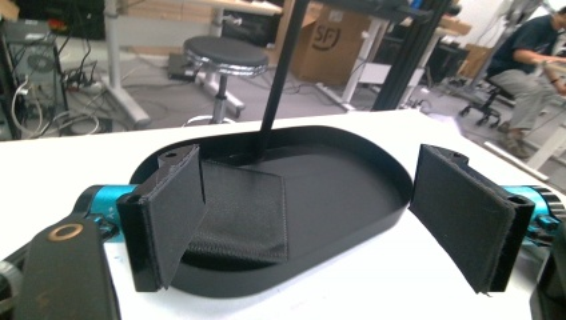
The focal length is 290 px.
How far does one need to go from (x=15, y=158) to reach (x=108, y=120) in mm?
1340

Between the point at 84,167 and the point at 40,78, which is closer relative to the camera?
the point at 84,167

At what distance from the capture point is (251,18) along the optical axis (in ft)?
8.371

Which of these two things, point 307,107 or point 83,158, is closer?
point 83,158

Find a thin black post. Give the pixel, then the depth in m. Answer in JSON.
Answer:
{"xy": [279, 74], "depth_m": 0.279}

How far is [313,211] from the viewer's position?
288 mm

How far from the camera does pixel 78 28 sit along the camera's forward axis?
204.3cm

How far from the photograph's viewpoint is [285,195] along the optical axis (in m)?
0.281

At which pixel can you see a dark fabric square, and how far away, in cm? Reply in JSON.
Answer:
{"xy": [244, 210], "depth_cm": 25.2}

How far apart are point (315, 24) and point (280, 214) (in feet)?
7.695

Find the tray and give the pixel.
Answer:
(373, 216)

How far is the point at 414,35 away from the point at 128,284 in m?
1.354

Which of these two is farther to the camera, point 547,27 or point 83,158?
point 547,27

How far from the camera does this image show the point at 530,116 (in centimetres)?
237.1

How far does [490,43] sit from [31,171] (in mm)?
4652

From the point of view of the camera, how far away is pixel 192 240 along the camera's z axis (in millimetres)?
209

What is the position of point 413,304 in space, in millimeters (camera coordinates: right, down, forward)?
(103, 115, 229)

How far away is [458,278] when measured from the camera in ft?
0.865

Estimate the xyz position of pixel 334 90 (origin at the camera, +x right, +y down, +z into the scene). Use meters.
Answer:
(0.455, -0.625, 2.577)

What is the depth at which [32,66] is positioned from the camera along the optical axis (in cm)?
116.4
